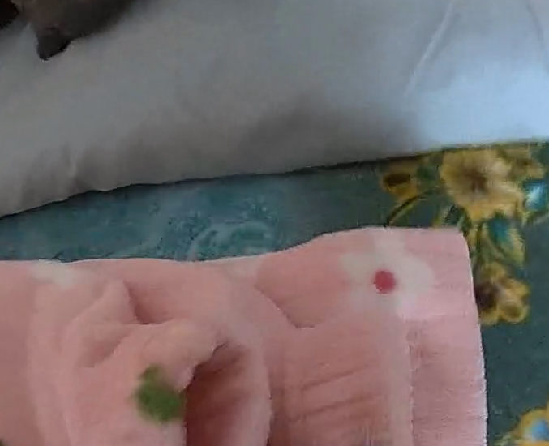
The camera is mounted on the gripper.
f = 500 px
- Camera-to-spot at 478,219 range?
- about 223 millimetres
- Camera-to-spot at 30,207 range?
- about 303 millimetres
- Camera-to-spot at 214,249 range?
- about 255 millimetres
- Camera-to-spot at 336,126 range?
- about 244 millimetres
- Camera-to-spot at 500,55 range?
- about 215 millimetres
